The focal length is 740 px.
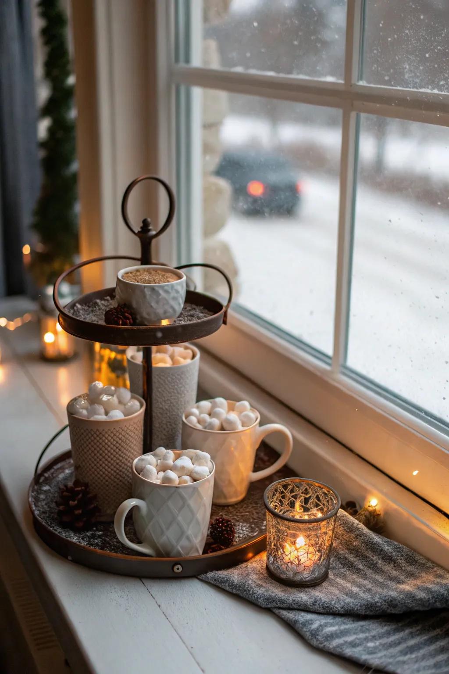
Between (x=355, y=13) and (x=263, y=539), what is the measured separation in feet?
2.18

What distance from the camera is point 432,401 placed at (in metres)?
0.94

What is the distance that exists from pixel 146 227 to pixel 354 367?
37cm

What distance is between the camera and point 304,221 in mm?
1167

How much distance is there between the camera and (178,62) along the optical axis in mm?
1416

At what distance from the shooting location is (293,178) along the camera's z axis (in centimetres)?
118

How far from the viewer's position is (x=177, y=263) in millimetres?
1534

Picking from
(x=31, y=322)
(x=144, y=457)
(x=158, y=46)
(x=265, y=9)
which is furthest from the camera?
(x=31, y=322)

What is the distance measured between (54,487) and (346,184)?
0.58m

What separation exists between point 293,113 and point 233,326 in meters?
0.39

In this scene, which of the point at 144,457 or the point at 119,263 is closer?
the point at 144,457

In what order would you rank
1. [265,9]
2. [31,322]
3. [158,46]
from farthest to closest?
1. [31,322]
2. [158,46]
3. [265,9]

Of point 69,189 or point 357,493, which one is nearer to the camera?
point 357,493

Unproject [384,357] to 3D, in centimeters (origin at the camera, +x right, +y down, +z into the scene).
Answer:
(22, 3, 102)

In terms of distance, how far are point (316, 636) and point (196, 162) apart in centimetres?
94

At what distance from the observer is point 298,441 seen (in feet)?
3.60

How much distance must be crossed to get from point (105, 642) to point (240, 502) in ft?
0.94

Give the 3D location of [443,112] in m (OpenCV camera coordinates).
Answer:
(0.25, -0.25, 0.84)

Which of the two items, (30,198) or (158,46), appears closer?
(158,46)

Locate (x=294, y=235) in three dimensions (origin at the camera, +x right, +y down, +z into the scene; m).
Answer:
(0.11, -0.16, 1.20)

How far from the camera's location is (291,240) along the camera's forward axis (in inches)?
47.7

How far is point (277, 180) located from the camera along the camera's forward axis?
1.22 meters

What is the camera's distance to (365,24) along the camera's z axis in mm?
939
